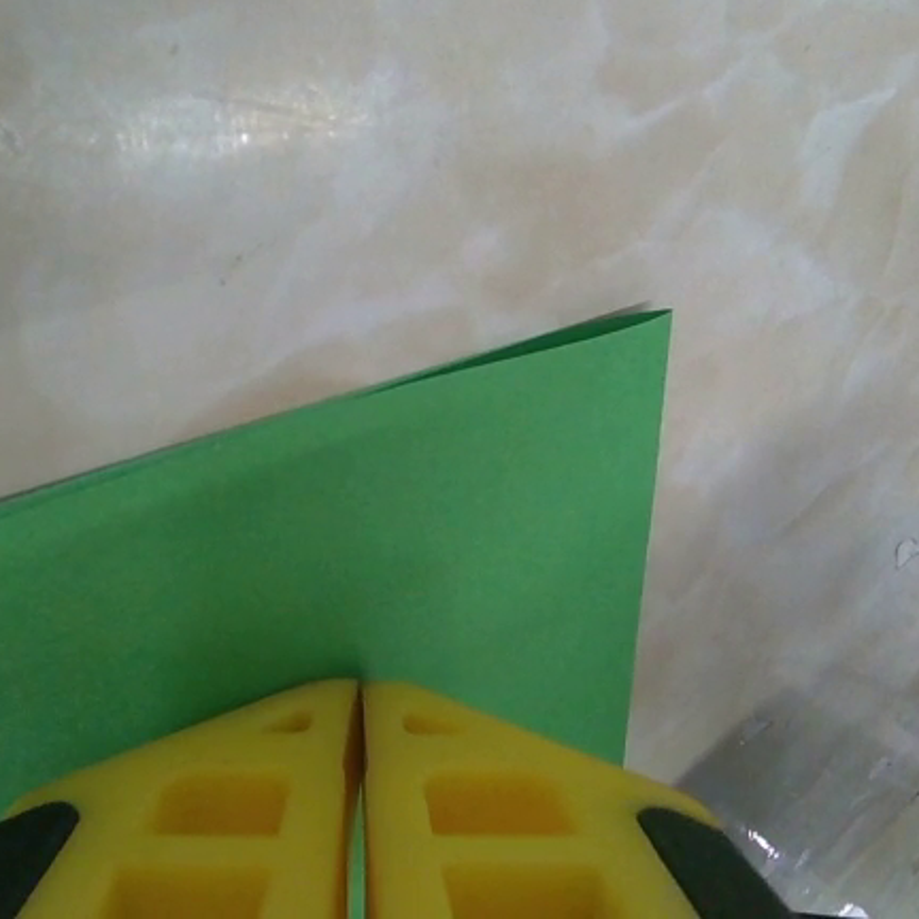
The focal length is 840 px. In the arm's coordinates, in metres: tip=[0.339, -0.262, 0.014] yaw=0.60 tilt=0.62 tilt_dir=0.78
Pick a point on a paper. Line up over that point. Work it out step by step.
Paper: at (320, 537)
Where the gripper would land: (354, 720)
Error right in the image ≈ -0.005 m
Error up in the image ≈ 0.025 m
Image right, in the arm's axes = (cos(yaw), sin(yaw)) = (cos(0.60), sin(0.60)) = (0.825, 0.565)
Image up, in the arm's axes = (-sin(yaw), cos(yaw)) = (-0.565, 0.825)
Move = error right · image right + error up · image up = -0.005 · (0.825, 0.565) + 0.025 · (-0.565, 0.825) = (-0.018, 0.018) m
New position = tip + move = (0.339, -0.262) + (-0.018, 0.018) = (0.321, -0.244) m
Length of the move = √((-0.018)² + 0.018²) = 0.025 m
Lined up already (within 0.02 m)? 0.025 ≥ 0.02, so no
